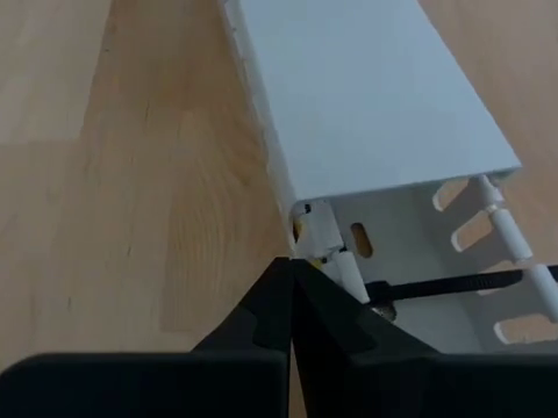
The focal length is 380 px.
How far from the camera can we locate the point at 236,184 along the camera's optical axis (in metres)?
0.147

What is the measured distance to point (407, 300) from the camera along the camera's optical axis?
127 mm

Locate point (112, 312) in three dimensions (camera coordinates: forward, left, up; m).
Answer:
(0.125, 0.057, -0.036)

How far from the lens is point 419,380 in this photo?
38mm

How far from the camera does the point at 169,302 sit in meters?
0.128

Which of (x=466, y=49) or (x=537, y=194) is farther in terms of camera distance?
(x=466, y=49)

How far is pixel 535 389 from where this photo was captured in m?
0.037

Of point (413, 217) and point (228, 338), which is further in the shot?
point (413, 217)

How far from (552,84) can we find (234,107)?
139 mm

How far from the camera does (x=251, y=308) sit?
0.241ft

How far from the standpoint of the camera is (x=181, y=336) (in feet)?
0.404

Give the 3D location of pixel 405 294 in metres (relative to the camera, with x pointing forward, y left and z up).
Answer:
(0.127, -0.041, -0.028)

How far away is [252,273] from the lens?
13.3 centimetres

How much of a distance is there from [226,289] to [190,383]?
0.097 meters

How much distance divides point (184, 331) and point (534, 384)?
106 mm

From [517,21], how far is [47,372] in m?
0.230

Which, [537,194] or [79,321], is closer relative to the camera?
[79,321]

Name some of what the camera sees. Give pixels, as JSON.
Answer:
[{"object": "black ziptie", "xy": [460, 282]}]
